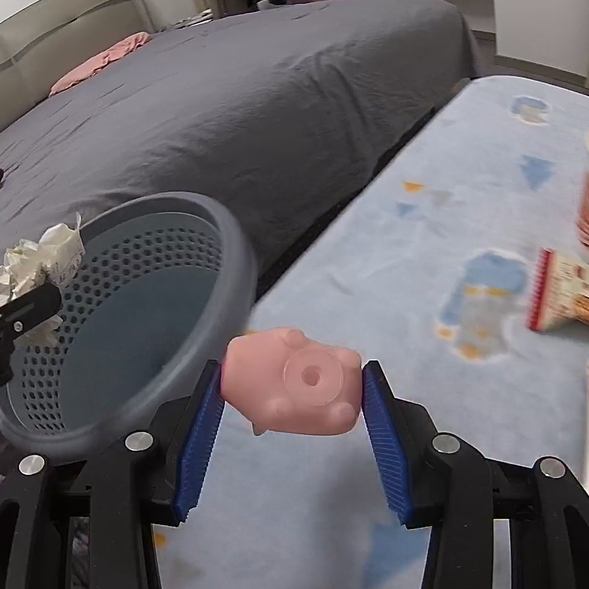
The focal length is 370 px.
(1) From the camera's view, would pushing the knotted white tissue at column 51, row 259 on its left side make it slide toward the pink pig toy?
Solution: yes
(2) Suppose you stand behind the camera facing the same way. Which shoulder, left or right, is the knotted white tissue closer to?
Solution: left
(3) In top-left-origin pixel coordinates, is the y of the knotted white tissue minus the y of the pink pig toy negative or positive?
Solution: negative
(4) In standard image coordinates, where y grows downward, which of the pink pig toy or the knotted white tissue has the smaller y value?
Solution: the knotted white tissue
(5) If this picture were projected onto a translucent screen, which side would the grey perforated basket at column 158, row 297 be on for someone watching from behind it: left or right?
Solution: right
